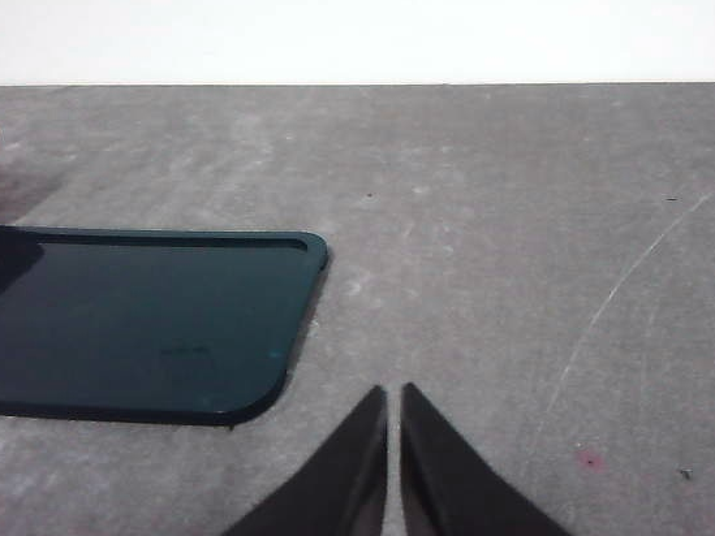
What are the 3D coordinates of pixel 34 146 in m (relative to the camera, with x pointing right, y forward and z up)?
(-0.313, 0.592, 0.119)

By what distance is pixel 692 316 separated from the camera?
1.029 ft

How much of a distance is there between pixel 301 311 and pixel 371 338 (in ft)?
0.146

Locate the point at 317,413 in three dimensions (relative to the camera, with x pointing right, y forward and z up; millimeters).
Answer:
(-19, 277, -68)

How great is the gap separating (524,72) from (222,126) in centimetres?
34.0

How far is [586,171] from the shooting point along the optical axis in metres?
0.472

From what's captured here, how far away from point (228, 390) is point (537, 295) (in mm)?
180

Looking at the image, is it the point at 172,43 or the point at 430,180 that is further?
the point at 172,43

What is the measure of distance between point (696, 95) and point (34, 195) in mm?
641

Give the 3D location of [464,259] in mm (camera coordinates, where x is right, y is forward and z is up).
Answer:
(69, 376, 5)

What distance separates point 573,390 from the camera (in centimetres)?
27.6

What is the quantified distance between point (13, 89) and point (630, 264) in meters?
0.755

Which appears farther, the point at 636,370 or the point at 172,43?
the point at 172,43

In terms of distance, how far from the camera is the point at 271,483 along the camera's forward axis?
24.7 cm

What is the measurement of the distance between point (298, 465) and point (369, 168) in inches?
11.89

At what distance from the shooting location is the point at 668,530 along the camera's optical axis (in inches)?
8.47

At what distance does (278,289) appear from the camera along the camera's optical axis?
358 mm

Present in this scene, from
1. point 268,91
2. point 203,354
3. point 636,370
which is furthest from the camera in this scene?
point 268,91

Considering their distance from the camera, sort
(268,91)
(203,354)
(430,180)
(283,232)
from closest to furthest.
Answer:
(203,354)
(283,232)
(430,180)
(268,91)

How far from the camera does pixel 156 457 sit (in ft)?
0.865

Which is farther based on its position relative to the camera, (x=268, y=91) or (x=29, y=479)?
(x=268, y=91)

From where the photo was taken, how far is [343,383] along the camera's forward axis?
11.52 inches

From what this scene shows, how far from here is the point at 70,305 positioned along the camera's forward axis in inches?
14.17
